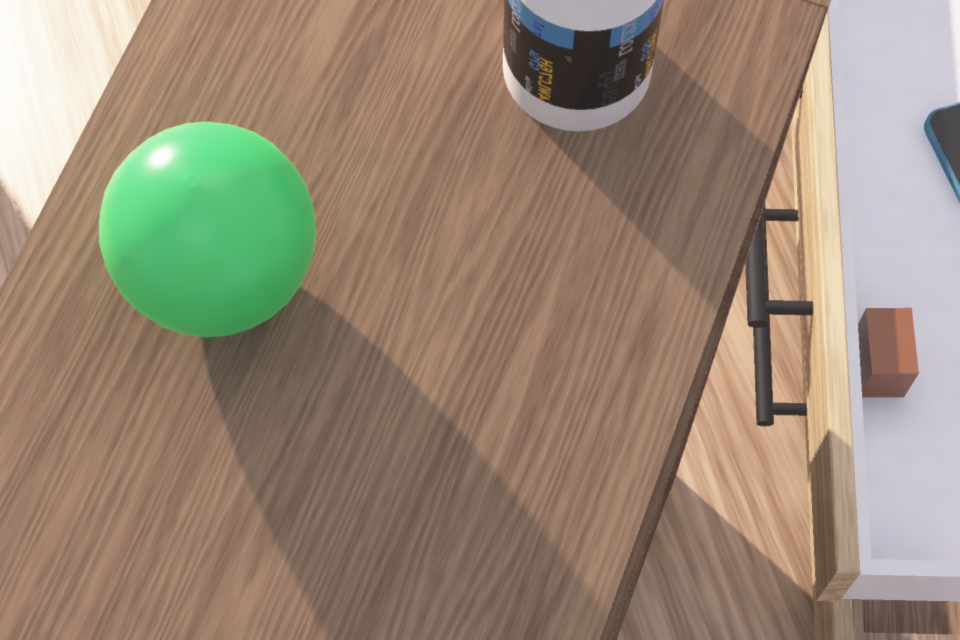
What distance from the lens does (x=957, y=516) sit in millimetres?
981

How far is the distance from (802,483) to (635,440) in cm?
61.8

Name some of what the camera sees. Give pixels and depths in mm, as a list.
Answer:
- ball (207, 229): 543 mm

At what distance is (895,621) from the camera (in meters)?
1.123

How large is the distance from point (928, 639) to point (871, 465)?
143 mm

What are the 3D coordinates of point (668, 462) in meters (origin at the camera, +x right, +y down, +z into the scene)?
(0.090, 0.068, 0.877)

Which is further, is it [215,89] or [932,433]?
[932,433]

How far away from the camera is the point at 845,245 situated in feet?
3.246

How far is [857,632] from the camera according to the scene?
3.520 ft

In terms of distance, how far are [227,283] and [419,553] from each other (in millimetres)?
103

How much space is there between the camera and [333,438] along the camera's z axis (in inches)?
23.03

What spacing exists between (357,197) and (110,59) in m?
0.729

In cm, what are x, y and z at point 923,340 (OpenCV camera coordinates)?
(24.6, 1.1, 102.0)

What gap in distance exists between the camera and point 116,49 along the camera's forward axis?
1.300m

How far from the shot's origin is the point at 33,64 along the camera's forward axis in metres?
1.296

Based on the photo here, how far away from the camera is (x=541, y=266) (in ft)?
1.994

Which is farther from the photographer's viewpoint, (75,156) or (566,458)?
(75,156)

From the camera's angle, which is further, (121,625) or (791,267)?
(791,267)
